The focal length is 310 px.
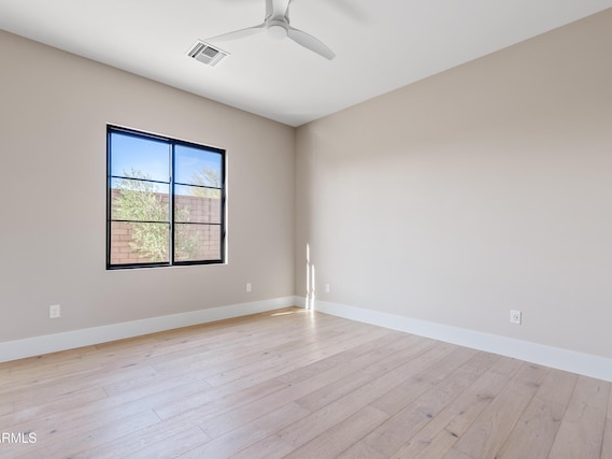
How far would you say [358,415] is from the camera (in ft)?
6.30

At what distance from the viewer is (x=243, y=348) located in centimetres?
303

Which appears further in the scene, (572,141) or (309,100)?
(309,100)

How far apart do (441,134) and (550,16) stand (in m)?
1.20

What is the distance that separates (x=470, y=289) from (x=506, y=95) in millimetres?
1871

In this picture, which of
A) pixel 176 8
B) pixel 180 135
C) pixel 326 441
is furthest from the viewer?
pixel 180 135

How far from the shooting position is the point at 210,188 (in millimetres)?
4129

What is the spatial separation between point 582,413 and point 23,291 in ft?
14.3

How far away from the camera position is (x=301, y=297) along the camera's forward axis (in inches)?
191

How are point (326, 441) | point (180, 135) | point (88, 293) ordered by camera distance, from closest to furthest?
point (326, 441) → point (88, 293) → point (180, 135)

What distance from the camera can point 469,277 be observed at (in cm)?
314

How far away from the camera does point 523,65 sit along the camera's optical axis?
9.26 feet

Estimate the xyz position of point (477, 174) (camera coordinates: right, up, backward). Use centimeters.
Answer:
(169, 54, -311)

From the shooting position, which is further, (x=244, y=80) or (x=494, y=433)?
(x=244, y=80)

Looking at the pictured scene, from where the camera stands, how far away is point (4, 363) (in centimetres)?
261

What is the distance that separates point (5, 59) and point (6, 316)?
223cm

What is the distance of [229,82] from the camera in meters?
3.55

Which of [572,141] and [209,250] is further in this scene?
[209,250]

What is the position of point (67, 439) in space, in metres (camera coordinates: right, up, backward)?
(-1.28, -1.13, -1.67)

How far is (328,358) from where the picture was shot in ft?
9.25

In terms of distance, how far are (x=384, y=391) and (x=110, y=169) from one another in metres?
3.36

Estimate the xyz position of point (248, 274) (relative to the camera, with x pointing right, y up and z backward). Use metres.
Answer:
(-0.81, -0.64, -4.41)

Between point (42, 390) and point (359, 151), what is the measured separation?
3.88 metres
